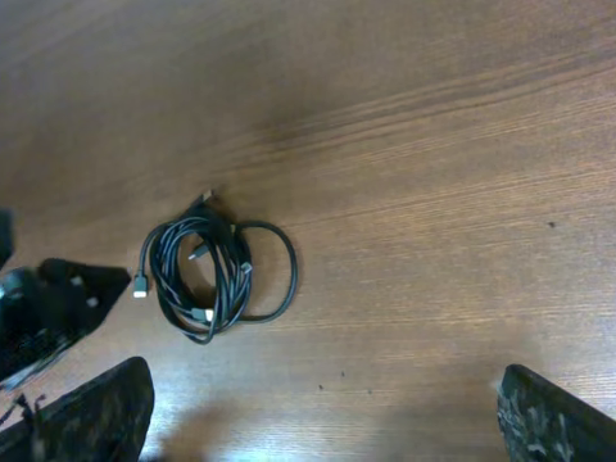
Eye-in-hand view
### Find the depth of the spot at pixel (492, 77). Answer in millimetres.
345 mm

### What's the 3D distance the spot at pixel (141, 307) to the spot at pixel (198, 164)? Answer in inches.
7.3 in

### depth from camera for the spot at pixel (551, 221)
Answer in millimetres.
318 mm

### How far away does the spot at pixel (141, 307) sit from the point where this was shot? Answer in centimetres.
51.4 cm

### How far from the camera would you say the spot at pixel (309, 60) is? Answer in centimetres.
42.8 cm

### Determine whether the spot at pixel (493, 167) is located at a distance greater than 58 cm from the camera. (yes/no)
no

